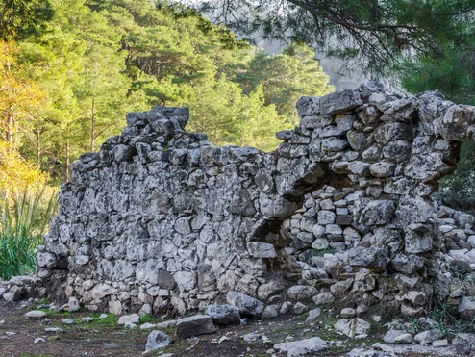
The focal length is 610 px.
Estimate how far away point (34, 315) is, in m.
7.367
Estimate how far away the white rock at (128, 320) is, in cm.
683.4
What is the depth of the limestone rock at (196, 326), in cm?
551.6
